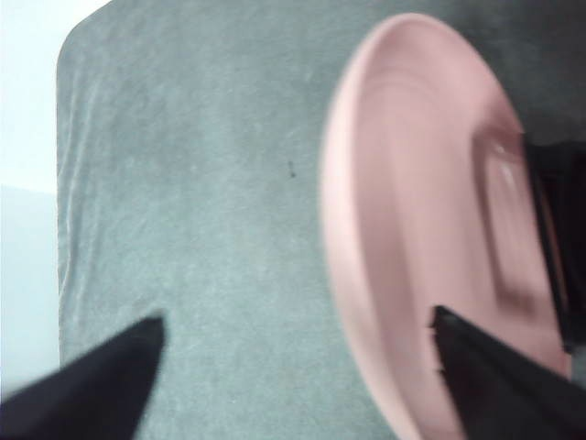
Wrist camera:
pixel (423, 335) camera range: 7.5 in
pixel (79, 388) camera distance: 3.3 in
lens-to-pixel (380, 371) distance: 5.0 in
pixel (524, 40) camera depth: 11.1 in
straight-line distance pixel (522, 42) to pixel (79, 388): 12.6 in
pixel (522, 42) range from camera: 11.2 in
